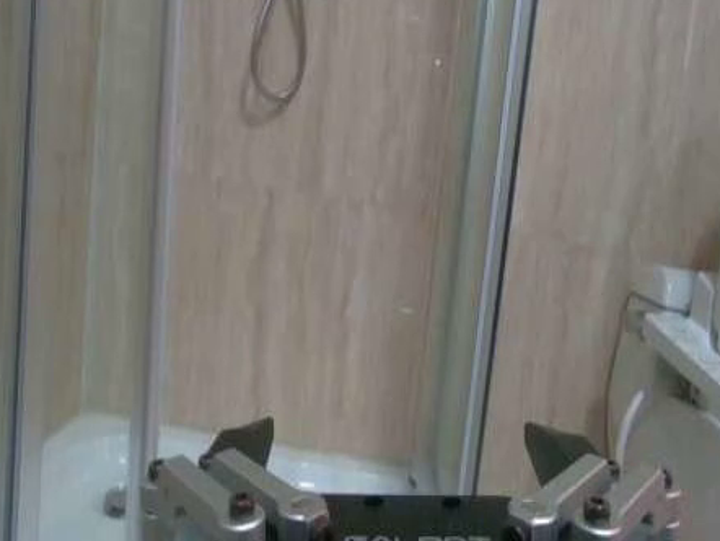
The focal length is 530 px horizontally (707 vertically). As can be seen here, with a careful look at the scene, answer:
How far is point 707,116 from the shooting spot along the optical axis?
119.3 cm

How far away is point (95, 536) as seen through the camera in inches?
37.94

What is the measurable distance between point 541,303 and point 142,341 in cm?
96.7

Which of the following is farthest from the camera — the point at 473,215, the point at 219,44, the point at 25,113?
the point at 219,44

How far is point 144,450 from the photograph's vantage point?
19.39 inches

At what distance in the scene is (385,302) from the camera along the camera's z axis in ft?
3.98

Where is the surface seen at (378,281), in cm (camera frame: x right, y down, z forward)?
(4.6, 1.6, 121.0)

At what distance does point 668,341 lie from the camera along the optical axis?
0.92m

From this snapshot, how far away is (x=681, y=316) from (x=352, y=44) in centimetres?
79.9

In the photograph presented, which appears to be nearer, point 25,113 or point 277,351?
point 25,113

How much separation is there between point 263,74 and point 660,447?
97.8 centimetres

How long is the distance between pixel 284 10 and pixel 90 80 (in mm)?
793

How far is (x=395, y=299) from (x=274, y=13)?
1.782ft

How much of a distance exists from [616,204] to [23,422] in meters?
1.18

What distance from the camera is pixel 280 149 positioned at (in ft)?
3.90

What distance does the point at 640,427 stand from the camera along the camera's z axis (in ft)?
3.31

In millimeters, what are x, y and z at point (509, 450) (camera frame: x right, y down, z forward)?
(352, 315, 1238)

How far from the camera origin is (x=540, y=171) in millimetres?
1200

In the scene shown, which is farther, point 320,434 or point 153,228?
point 320,434

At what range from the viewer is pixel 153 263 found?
470 mm

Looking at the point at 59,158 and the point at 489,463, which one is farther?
the point at 489,463

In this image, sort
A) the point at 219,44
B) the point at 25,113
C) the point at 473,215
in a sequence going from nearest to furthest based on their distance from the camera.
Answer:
the point at 25,113, the point at 473,215, the point at 219,44

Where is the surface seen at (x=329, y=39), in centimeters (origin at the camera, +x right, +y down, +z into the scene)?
(-6.3, -38.3, 117.2)
